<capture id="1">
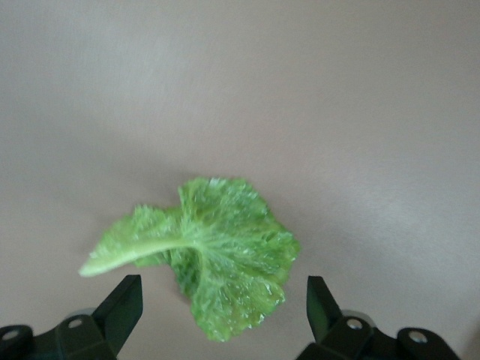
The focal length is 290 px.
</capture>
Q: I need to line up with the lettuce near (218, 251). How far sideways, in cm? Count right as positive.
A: -1.0
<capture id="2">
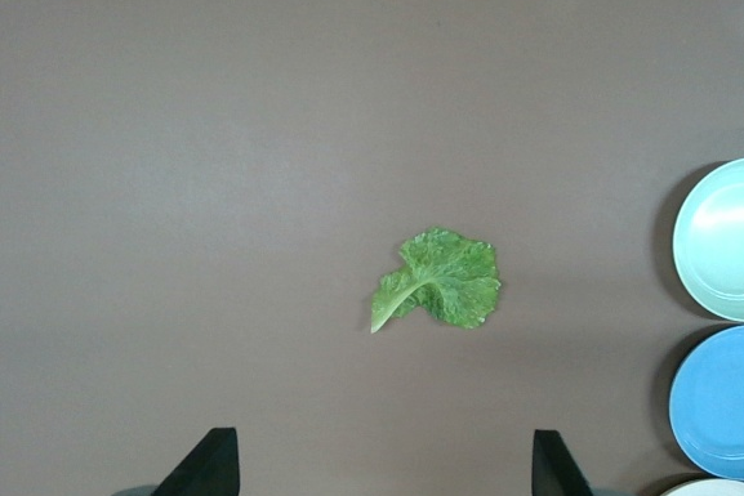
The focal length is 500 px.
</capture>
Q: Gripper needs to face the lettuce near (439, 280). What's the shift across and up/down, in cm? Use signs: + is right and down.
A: [+3.6, -1.1]
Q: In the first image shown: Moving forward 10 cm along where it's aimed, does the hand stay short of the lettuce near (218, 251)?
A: no
